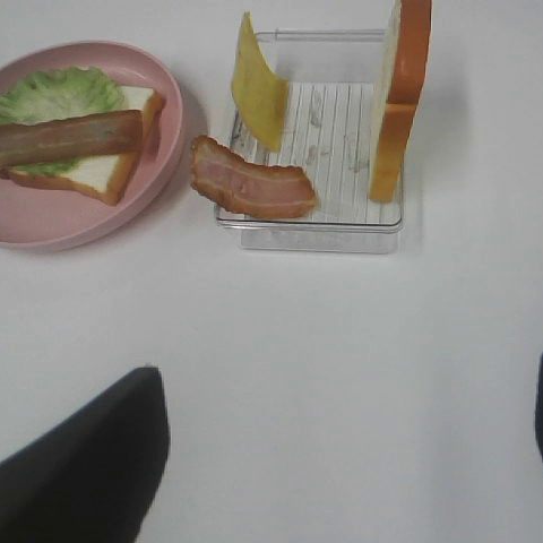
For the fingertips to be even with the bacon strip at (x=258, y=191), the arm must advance 31.2 cm.
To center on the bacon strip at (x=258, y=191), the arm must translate left.
